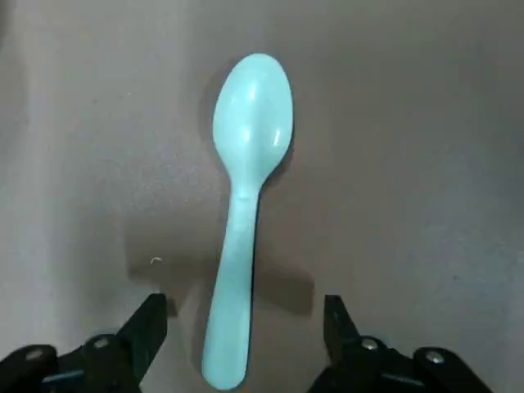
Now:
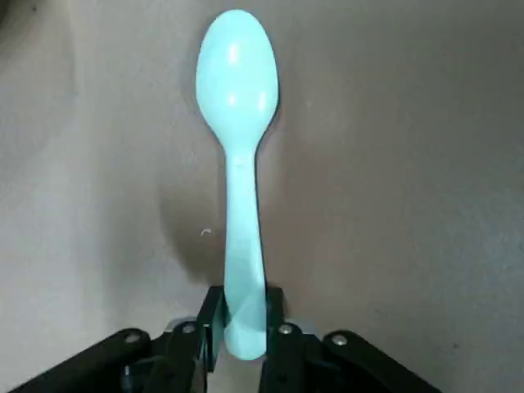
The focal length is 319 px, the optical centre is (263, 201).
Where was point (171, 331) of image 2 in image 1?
on the gripper
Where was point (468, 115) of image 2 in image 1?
[405, 157]
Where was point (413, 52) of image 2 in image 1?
[354, 98]
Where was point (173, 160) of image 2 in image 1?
[124, 191]
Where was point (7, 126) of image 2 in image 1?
out of view
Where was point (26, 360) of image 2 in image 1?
out of view
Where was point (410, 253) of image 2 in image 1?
[354, 285]
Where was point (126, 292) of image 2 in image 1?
[72, 322]
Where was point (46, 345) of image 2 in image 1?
out of view
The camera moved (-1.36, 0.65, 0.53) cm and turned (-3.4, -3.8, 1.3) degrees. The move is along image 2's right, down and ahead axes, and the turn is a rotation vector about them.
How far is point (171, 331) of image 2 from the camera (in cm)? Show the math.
In image 1: it moves with the camera, so can't triangulate
Depth ≈ 10.9 cm
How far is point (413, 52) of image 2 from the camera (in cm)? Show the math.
In image 1: (354, 98)
Lens distortion: small
Without the rotation = (354, 98) rotated by (3.4, 3.8, -1.3) degrees = (377, 72)
Shift in x = 377 - 413 = -36 px
Pixels from centre = 377 - 263 = 114 px
Depth = (focal length × move right - pixels from centre × move ahead) / shift = (319 × (-1.36) - 114 × 0.53) / (-36) = (-433.84 - 60.42) / (-36) = -494.26 / (-36) = 13.7 cm
